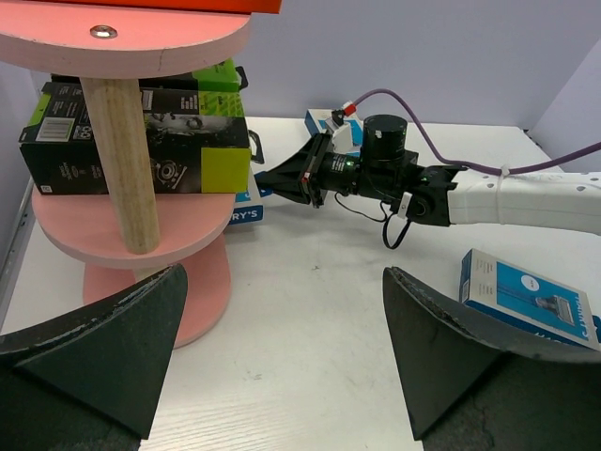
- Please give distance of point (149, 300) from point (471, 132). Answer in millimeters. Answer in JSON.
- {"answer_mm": 1003}
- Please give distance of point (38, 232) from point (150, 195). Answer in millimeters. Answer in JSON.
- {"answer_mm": 372}
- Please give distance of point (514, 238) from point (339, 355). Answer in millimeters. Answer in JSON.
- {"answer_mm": 440}
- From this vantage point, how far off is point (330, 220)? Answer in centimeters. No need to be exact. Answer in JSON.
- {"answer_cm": 64}
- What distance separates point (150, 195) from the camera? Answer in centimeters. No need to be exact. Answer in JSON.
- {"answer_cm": 26}
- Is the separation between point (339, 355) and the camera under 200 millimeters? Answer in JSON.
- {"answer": false}
